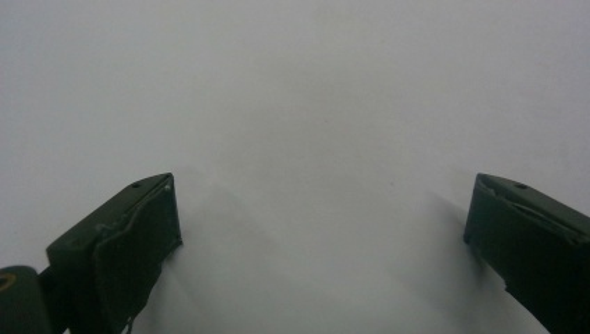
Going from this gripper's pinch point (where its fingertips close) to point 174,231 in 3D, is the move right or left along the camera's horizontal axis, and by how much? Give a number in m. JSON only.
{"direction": "left", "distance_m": 0.044}

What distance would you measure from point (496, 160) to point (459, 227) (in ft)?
0.108

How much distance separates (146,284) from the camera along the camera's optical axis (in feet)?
0.239

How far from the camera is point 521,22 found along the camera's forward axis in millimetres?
146

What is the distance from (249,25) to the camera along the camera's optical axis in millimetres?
146

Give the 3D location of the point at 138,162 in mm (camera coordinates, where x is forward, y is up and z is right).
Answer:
(119, 2, -62)

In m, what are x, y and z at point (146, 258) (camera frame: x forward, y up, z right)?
(0.073, -0.022, -0.036)

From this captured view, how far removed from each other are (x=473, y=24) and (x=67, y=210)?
197mm

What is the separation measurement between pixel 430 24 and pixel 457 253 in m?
0.110

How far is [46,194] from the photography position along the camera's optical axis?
114 mm

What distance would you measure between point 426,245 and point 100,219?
0.330 ft

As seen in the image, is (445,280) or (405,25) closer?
(445,280)

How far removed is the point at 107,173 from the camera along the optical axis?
0.117m

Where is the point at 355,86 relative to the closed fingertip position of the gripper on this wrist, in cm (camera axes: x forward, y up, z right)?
(2.0, 4.2, 1.8)

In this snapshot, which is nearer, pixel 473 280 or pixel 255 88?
pixel 473 280

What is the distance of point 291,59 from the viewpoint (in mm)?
139

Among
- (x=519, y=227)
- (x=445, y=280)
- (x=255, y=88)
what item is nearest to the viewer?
(x=519, y=227)

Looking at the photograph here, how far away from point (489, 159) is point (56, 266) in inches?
5.50

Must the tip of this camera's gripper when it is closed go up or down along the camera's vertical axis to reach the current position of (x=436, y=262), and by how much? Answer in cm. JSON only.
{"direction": "down", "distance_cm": 2.7}

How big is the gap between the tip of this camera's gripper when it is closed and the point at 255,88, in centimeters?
5.2

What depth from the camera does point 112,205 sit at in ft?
0.228

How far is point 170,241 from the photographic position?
85 mm

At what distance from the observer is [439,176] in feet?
0.388

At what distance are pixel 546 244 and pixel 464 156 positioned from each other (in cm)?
6.5

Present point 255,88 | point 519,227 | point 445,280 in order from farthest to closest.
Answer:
point 255,88 → point 445,280 → point 519,227

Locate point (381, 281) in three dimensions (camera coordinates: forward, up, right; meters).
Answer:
(0.104, -0.040, 0.030)

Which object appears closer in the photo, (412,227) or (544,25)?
(412,227)
